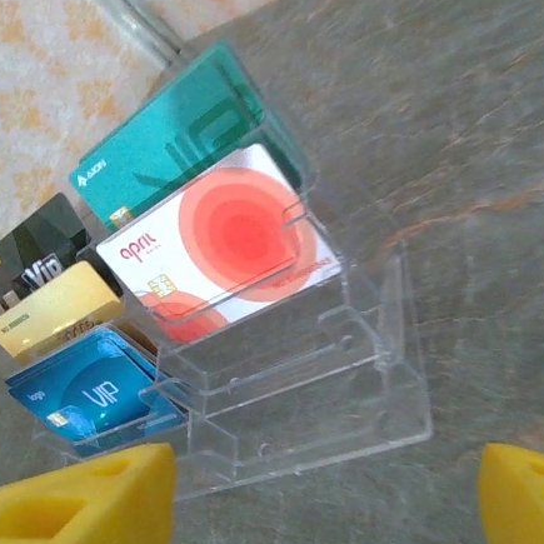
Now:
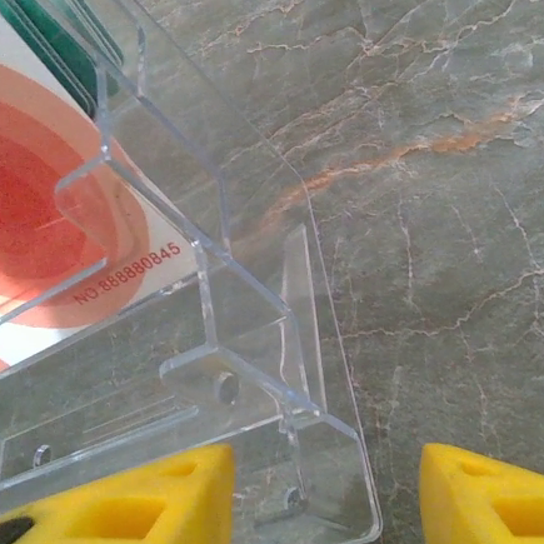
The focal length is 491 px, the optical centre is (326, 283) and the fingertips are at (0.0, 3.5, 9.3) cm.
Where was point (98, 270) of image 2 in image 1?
[288, 269]
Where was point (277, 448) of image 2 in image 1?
[373, 380]
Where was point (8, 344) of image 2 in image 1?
[231, 310]
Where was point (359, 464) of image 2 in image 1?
[421, 394]
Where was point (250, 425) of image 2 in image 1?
[358, 362]
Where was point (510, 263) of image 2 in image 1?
[533, 278]
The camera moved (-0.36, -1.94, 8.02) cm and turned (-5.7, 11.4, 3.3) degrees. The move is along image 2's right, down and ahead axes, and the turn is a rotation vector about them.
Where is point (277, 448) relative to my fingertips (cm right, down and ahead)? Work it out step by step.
In image 1: (373, 380)
Lens distortion: small
With the camera's turn undone = (373, 380) rotated by (5.7, -11.4, -3.3) degrees = (279, 330)
Disparity in y = 330 − 448 = -118 px
Pixels from centre = 330 − 283 = 47 px
Depth = (focal length × move down − pixels from centre × move ahead) / disparity = (491 × (-1.94) − 47 × 8.02) / (-118) = (-952.54 − 376.94) / (-118) = -1329.48 / (-118) = 11.3 cm
Right of the camera = (x − centre x) × depth / focal length = (277 − 326) × 11.3 / 491 = -1.1 cm
Down from the camera = (y − centre y) × depth / focal length = (448 − 283) × 11.3 / 491 = 3.8 cm
Offset = (right, down, depth) − fingertips = (-1.1, 3.8, 11.3) − (0.0, 3.5, 9.3) = (-1.1, 0.3, 2.0) cm
Between the fingers? no
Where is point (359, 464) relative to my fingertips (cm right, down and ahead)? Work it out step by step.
In image 1: (421, 394)
Lens distortion: small
With the camera's turn undone = (421, 394) rotated by (5.7, -11.4, -3.3) degrees = (326, 339)
Disparity in y = 339 − 464 = -125 px
Pixels from centre = 339 − 283 = 56 px
Depth = (focal length × move down − pixels from centre × move ahead) / disparity = (491 × (-1.94) − 56 × 8.02) / (-125) = (-952.54 − 449.12) / (-125) = -1401.66 / (-125) = 11.2 cm
Right of the camera = (x − centre x) × depth / focal length = (359 − 326) × 11.2 / 491 = 0.8 cm
Down from the camera = (y − centre y) × depth / focal length = (464 − 283) × 11.2 / 491 = 4.1 cm
Offset = (right, down, depth) − fingertips = (0.8, 4.1, 11.2) − (0.0, 3.5, 9.3) = (0.8, 0.6, 1.9) cm
Between the fingers? maybe
